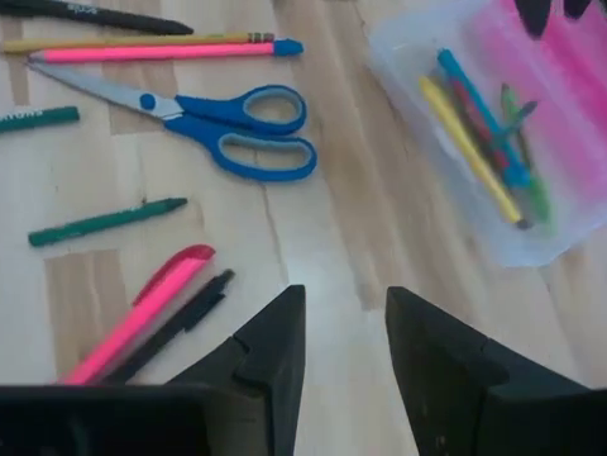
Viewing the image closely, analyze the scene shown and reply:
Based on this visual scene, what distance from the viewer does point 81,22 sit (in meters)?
0.28

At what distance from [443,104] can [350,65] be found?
0.08 metres

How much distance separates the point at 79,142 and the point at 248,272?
0.13m

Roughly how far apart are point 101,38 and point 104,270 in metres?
0.16

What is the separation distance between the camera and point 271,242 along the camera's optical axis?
10.51 inches

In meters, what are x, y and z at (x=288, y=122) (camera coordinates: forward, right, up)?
(0.298, -0.010, 0.076)

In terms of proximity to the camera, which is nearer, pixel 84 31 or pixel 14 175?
pixel 14 175

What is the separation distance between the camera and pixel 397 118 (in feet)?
1.08

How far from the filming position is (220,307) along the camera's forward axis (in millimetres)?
245

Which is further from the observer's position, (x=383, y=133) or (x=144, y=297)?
(x=383, y=133)

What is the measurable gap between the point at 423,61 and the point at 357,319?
232 millimetres

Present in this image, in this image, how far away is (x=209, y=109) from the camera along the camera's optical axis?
0.28 m

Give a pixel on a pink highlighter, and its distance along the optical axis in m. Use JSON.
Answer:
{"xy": [144, 314], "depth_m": 0.229}

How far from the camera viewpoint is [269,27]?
32.6 cm

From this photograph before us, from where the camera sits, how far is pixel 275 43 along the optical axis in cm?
31.4

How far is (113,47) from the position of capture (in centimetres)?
27.8

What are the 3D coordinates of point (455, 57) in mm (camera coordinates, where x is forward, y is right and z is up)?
(365, 136, 152)

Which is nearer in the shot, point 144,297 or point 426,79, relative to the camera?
point 144,297
